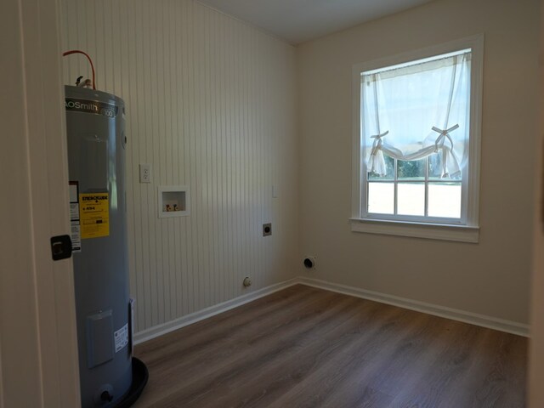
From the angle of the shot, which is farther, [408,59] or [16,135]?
[408,59]

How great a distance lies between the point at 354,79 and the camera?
3.31 metres

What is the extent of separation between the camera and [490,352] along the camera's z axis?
2.25m

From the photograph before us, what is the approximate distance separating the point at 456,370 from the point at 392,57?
2.57 meters

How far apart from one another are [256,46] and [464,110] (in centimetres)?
199

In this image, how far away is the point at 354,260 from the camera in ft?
11.2

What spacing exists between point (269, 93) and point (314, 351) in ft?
8.11

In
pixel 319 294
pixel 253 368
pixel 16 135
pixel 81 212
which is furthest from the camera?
pixel 319 294

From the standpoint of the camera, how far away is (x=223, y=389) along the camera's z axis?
6.15 ft

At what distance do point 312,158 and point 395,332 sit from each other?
195 centimetres

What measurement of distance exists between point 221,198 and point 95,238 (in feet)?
4.83

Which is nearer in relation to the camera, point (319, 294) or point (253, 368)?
point (253, 368)

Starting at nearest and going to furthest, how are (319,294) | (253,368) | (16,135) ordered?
(16,135) < (253,368) < (319,294)

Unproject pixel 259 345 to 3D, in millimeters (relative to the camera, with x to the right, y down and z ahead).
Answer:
(-89, 1020, 2387)

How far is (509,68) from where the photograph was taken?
8.11 ft

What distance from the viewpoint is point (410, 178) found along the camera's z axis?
3088 millimetres

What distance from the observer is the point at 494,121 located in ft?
8.38

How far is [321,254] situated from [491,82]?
219cm

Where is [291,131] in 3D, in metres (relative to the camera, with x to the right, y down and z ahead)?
(0.21, -0.82, 3.72)

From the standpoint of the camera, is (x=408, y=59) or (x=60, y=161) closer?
(x=60, y=161)

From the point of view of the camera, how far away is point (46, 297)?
101 cm

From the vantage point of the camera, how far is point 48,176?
101cm

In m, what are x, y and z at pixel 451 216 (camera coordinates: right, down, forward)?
(1.55, 0.11, 2.85)
